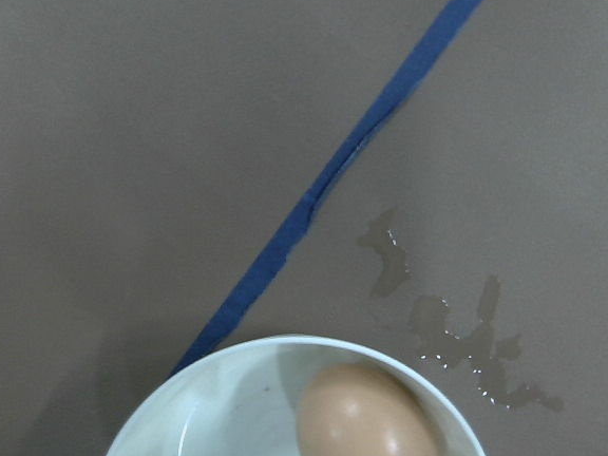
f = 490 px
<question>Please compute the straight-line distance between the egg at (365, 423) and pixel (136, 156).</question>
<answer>5.1 inches.</answer>
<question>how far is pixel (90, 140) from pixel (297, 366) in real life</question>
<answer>4.6 inches.</answer>
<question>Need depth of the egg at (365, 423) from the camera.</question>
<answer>6.7 inches.</answer>
